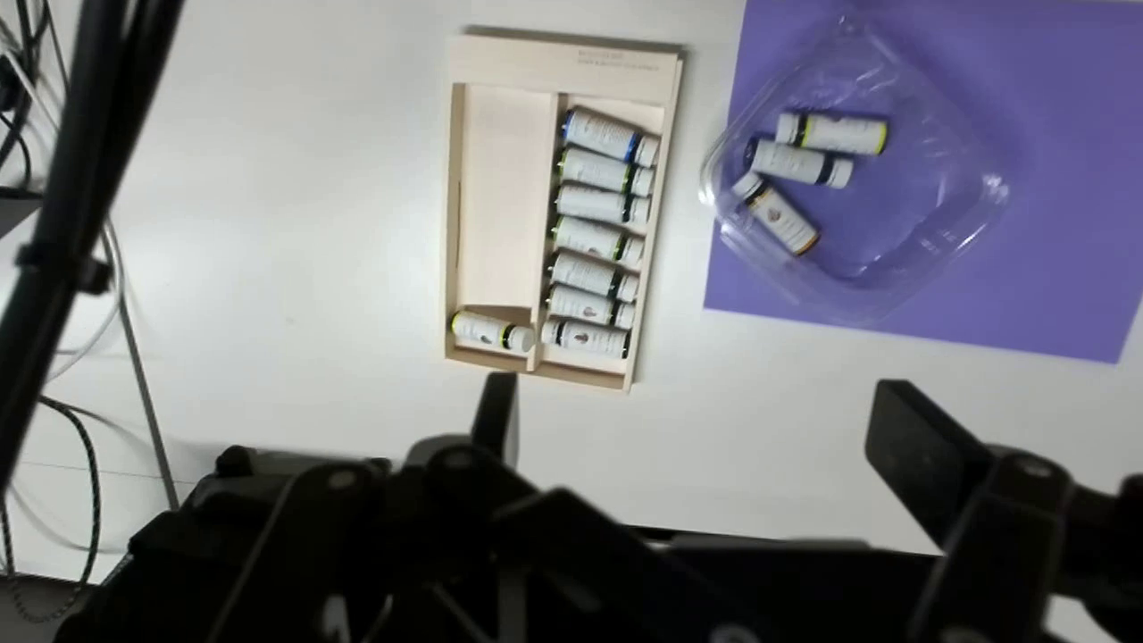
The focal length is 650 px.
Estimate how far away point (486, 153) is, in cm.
56.3
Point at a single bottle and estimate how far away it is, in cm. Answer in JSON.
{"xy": [482, 331], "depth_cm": 58.4}
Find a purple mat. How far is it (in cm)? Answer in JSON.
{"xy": [1072, 241], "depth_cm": 50.0}
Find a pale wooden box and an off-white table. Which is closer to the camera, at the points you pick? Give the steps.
Pale wooden box: pixel (522, 64), depth ~ 51.6 cm
Off-white table: pixel (339, 233), depth ~ 61.8 cm
Comparison: 51.6 < 61.8
Closer to the camera: pale wooden box
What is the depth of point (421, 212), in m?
0.595
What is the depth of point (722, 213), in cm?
54.0
